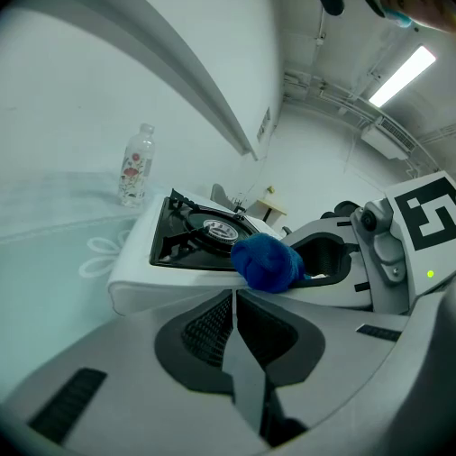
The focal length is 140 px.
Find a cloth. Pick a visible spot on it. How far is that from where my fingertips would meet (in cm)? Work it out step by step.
Where the fingertips would meet: pixel (240, 287), depth ≈ 11.0 cm
Cloth: pixel (266, 260), depth ≈ 10.3 cm
Forward = object depth − fingertip depth = 10.3 − 11.0 = -0.7 cm
Right of the fingertips ≈ 2.0 cm
Down from the fingertips ≈ -2.5 cm
Straight-line distance = √(forward² + right² + down²) = √((-0.7)² + 2.0² + (-2.5)²) = 3.3 cm
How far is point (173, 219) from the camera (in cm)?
20.3
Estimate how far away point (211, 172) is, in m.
1.507
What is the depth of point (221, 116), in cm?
110.8
